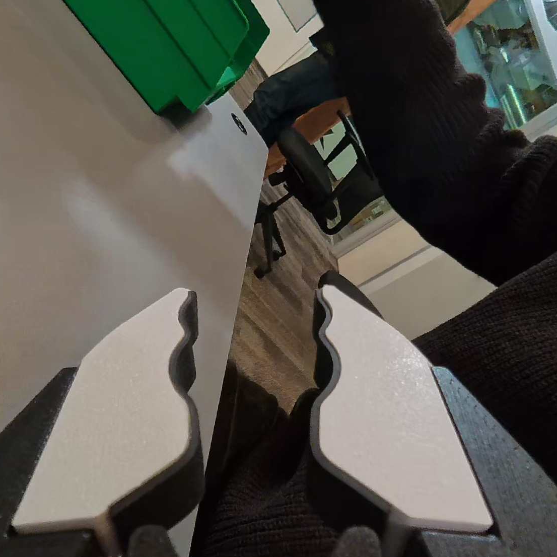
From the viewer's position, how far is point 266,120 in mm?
2148

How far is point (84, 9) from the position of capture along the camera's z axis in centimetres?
32.4

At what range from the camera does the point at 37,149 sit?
0.667 ft

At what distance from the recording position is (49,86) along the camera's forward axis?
0.243 metres

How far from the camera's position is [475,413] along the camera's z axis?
0.079 metres

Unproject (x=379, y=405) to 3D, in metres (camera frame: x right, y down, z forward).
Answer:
(0.020, 0.026, 0.081)

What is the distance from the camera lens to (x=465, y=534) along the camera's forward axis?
0.058 metres

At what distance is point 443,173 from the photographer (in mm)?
445

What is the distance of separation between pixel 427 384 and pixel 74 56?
31.9 centimetres

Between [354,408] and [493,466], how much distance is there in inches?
1.00

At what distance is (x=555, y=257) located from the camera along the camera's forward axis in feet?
1.024

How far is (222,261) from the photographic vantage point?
0.310 m

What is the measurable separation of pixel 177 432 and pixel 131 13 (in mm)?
345

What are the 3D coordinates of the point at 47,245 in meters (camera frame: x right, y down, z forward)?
(-0.100, -0.013, 0.173)

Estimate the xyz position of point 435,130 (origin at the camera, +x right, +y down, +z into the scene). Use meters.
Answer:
(0.156, -0.143, 0.435)

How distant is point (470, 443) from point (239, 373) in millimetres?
305
